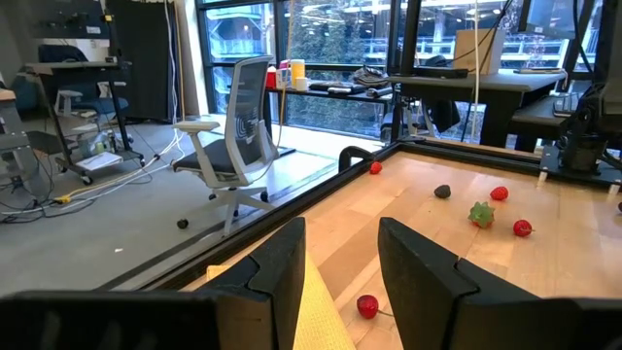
vertical fingertip jog to the red berry in wrist frame (centimetres; positive means down) = +17.2
TCP to the red berry along tool axis (centimetres) = 15.3
the red berry left-right relation to gripper = right
